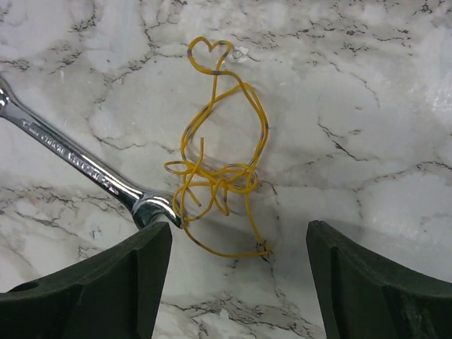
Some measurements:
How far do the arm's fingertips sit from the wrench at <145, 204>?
5.9 cm
